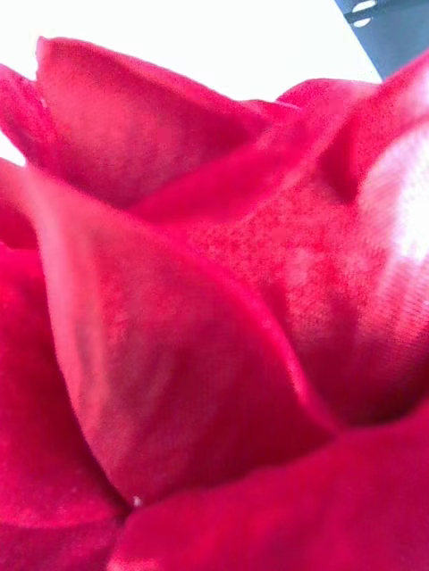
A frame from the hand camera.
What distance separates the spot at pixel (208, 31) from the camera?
8.9 inches
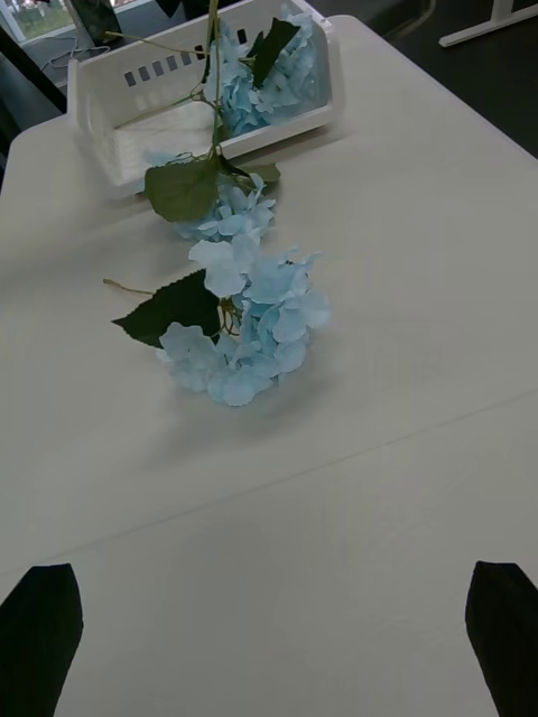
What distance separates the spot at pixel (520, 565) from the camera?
11.4 inches
